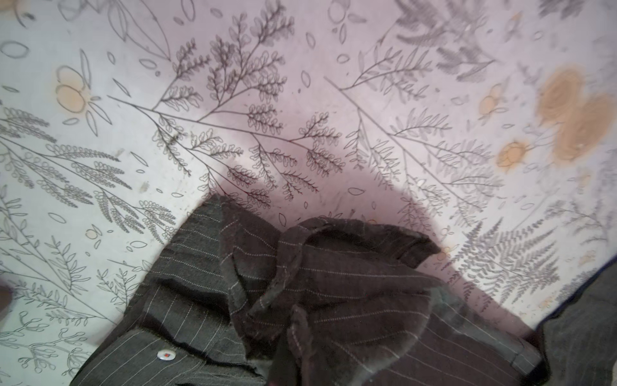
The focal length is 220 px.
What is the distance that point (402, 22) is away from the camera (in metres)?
0.104

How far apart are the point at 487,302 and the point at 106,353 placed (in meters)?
0.325

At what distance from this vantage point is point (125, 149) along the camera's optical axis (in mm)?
107

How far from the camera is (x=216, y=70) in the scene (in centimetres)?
9.9

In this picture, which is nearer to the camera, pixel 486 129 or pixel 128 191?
pixel 128 191

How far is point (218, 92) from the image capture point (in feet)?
0.339

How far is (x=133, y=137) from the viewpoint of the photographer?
0.105 metres

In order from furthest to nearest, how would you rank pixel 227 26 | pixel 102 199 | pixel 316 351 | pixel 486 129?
pixel 486 129 → pixel 102 199 → pixel 227 26 → pixel 316 351

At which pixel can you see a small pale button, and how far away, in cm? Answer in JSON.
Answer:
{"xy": [165, 354], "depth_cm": 14.4}

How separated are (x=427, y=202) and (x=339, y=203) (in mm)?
66

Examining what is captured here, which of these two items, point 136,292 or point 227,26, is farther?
point 136,292

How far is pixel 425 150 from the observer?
13.5 cm

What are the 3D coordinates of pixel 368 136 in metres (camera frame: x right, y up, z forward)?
(0.039, 0.035, 0.125)

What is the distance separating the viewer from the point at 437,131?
131 mm

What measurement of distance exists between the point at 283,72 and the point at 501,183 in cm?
17.0

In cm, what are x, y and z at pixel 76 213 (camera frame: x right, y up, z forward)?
(-12.1, -0.6, 11.6)

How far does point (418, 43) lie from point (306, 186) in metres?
0.090

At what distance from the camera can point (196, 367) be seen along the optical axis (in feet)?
0.495
